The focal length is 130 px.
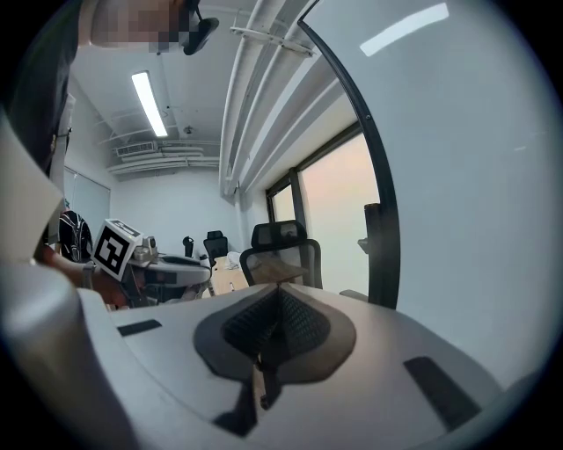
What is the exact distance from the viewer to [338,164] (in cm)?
102.9

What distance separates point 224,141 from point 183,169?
2377mm

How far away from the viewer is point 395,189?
0.413 feet

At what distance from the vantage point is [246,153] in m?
1.398

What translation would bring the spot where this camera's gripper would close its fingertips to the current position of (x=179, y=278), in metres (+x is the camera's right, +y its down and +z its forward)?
(-0.145, 0.035, 0.055)

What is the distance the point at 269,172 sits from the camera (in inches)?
61.70

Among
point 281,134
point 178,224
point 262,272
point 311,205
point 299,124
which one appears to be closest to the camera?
point 262,272

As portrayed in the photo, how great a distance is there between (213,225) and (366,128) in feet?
10.871

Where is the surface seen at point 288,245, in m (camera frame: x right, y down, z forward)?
(0.044, 0.169, 0.841)

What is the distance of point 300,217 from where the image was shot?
151.5 cm

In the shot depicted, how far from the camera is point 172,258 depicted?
0.672ft

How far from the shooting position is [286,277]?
84.9 centimetres

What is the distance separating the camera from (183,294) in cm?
19.7

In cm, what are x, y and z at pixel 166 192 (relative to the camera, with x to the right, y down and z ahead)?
(-268.1, -64.3, 250.5)

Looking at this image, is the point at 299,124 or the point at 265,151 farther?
the point at 265,151

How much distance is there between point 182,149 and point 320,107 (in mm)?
2856

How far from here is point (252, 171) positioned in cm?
197.4

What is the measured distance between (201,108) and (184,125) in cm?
50.2

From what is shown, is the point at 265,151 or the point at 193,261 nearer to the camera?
the point at 193,261

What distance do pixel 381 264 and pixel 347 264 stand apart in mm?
1075

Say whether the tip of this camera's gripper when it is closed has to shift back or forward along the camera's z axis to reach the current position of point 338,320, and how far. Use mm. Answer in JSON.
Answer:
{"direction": "back", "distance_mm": 55}

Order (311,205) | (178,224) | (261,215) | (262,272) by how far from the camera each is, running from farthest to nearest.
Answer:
(178,224)
(261,215)
(311,205)
(262,272)

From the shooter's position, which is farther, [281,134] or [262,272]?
[281,134]

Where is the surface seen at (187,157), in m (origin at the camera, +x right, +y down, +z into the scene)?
(-1.969, -1.304, 2.309)

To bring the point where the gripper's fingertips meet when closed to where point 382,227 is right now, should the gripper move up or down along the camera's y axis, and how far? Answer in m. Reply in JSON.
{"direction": "up", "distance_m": 0.043}

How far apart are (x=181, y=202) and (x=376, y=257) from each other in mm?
3526

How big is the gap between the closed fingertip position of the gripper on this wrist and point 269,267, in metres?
0.746
